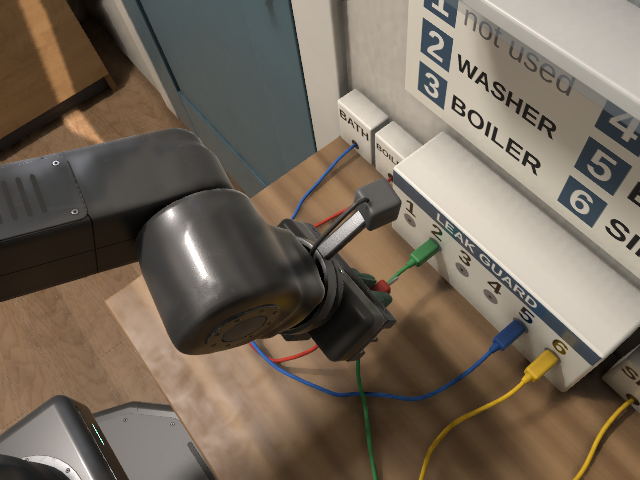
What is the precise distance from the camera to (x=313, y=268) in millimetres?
371

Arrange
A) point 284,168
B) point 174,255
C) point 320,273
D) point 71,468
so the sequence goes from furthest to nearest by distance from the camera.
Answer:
point 284,168 > point 71,468 > point 320,273 > point 174,255

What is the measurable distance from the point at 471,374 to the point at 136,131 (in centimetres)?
154.2

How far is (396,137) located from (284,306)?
354mm

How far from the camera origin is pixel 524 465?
524 mm

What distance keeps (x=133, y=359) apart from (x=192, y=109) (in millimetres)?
682

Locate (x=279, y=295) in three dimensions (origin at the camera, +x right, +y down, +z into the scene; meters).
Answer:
(-0.022, 0.031, 0.311)

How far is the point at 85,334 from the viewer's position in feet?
4.944

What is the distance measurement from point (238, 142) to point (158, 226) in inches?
42.82

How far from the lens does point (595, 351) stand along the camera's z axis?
45.0 cm

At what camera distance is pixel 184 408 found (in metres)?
0.581

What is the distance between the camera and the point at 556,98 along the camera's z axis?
410 millimetres

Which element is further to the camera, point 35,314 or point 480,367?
point 35,314

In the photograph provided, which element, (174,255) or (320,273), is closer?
(174,255)

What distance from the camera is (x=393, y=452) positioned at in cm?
54.1

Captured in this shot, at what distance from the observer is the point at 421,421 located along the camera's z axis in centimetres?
55.1

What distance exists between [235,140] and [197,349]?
3.663 feet

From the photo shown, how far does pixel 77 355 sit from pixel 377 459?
1.172m

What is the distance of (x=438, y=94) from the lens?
1.744 feet

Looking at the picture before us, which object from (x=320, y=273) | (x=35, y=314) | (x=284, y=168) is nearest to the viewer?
(x=320, y=273)

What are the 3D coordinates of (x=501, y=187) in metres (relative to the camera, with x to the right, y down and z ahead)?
(0.170, -0.049, 0.527)

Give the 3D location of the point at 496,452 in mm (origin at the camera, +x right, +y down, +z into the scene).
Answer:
(166, 200, 531)

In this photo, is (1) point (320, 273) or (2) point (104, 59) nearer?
(1) point (320, 273)
